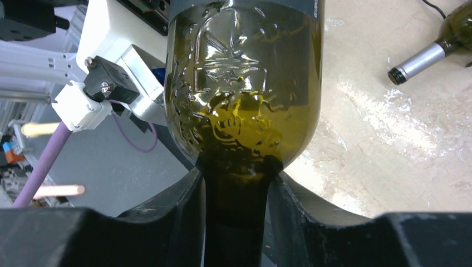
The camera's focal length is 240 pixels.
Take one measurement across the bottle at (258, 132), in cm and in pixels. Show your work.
Real size: about 6.8 cm
Endpoints: (169, 128), (311, 135)
Size in the image = sqrt((311 - 169)^2 + (135 - 128)^2) = 142 px
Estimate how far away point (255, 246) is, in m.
0.117
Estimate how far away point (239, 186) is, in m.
0.111
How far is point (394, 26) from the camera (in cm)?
41.2
